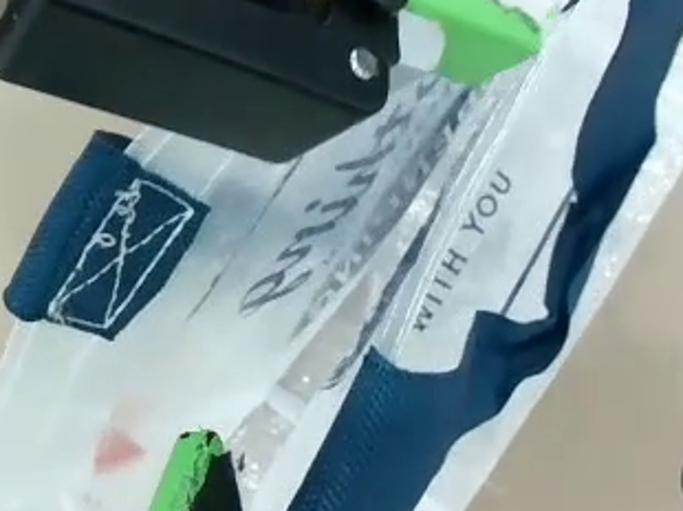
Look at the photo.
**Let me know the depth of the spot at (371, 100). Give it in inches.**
5.4 inches.

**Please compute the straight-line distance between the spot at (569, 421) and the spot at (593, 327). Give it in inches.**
1.8 inches.

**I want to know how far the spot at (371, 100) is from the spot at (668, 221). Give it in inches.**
10.8 inches.

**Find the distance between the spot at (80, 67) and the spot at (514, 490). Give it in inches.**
12.3 inches.

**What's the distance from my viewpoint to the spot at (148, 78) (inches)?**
4.8 inches.

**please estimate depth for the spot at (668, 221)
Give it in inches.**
14.4 inches.

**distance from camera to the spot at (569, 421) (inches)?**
14.3 inches.

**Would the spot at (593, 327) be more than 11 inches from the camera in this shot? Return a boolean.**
True

